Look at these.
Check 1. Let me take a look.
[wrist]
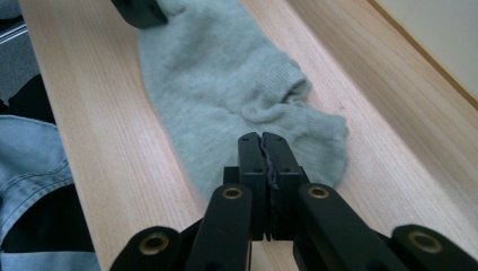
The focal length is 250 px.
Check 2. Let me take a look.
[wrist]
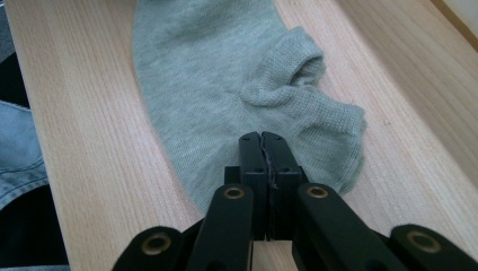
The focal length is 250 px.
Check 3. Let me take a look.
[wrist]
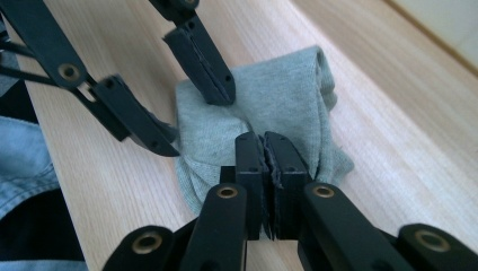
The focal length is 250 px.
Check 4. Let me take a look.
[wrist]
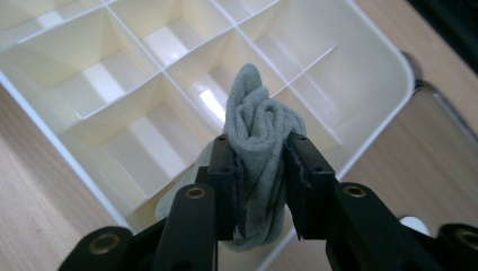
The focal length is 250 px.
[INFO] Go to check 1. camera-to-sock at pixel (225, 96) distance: 137 millimetres.
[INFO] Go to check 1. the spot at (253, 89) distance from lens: 132 millimetres.
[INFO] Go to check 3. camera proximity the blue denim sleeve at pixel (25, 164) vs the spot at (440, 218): The spot at (440, 218).
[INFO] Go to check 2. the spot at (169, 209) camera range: 110 millimetres.
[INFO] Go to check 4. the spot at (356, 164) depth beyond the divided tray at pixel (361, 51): 40 millimetres.
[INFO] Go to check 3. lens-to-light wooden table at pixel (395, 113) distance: 127 millimetres.
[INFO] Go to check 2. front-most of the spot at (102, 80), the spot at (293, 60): The spot at (293, 60).
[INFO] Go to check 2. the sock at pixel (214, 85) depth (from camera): 124 millimetres.
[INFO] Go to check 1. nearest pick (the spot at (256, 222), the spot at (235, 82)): The spot at (256, 222).
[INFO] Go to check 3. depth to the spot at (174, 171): 129 millimetres.
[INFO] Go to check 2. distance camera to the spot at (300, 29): 108 millimetres.
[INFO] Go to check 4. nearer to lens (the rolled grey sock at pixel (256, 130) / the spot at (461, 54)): The rolled grey sock at pixel (256, 130).
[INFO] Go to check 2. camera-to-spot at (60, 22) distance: 142 millimetres.
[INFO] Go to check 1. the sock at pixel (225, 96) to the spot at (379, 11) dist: 114 millimetres.
